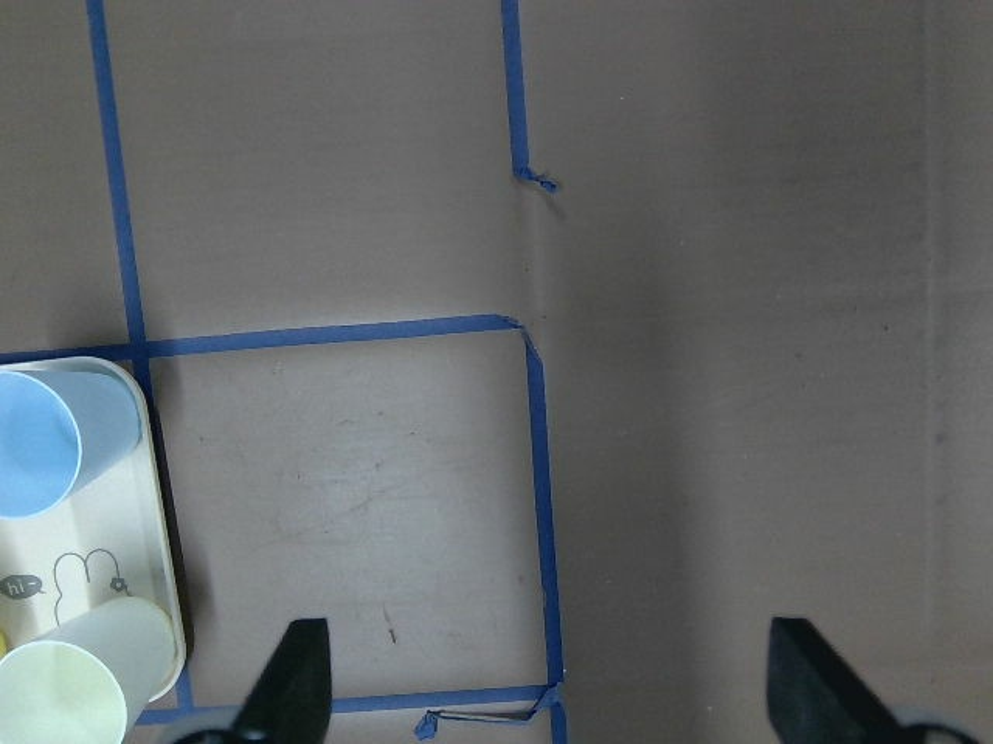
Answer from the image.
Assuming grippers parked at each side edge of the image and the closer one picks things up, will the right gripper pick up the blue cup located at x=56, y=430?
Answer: No.
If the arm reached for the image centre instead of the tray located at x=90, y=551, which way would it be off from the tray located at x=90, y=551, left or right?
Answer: Right.
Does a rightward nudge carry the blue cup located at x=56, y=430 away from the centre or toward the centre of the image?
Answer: Toward the centre.
